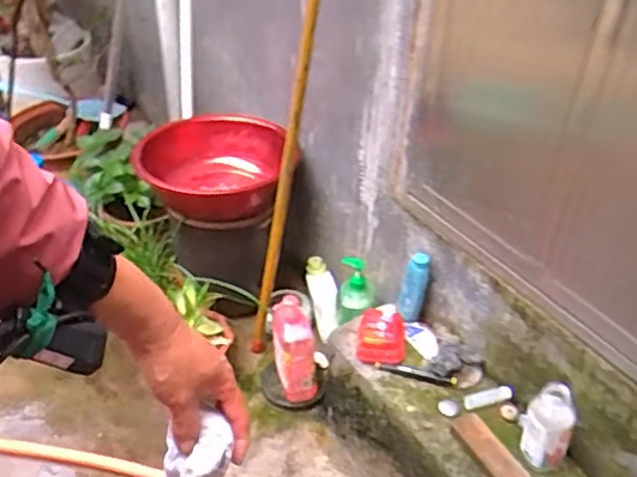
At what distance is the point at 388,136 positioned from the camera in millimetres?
1499

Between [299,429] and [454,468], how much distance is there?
47.2cm

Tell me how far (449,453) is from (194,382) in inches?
32.23

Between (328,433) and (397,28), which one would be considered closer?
(397,28)

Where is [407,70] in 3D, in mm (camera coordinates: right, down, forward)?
(180, -341, 1394)

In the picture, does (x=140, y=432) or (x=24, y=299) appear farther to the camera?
(x=140, y=432)

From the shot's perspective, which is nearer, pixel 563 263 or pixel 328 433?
pixel 563 263

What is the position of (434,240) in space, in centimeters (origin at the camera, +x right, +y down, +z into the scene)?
(24.3, 0.4, 144.4)

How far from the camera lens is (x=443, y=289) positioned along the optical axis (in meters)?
1.47

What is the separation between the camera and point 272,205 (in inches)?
65.75

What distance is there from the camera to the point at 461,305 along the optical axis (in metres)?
1.44

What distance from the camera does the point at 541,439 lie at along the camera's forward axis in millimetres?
1182

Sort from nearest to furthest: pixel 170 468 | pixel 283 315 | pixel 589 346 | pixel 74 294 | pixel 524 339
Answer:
pixel 74 294
pixel 170 468
pixel 589 346
pixel 524 339
pixel 283 315

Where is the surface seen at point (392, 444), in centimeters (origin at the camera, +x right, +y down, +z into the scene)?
(15.1, 41.9, 140.0)

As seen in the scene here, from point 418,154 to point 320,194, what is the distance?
0.44m

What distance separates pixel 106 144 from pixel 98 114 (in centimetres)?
10.0

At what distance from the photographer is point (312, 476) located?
5.007 feet

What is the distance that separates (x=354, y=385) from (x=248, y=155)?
74.5cm

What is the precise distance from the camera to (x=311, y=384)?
1.62 meters

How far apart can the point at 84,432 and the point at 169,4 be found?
1.34m

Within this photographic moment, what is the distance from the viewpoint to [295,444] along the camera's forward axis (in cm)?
160.5

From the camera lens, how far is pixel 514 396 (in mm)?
1357

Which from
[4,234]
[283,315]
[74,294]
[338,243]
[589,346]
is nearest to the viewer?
[4,234]
